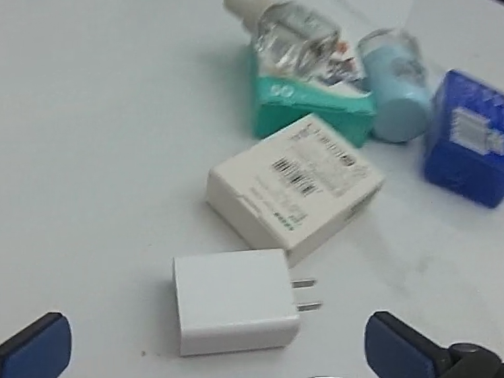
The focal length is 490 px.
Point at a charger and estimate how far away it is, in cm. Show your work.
Position in the image: (238, 302)
Edges: (177, 306), (294, 296)
Apparent size = √((294 − 177)² + (306 − 296)²) = 117 px
True size ≈ 4.9 cm
Distance from the camera = focal length × true size ÷ apparent size = 490 × 4.9 ÷ 117 = 20.5 cm
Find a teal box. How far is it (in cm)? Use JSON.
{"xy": [337, 94], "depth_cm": 28.3}
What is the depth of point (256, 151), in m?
0.253
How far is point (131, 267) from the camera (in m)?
0.236
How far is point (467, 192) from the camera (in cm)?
28.3
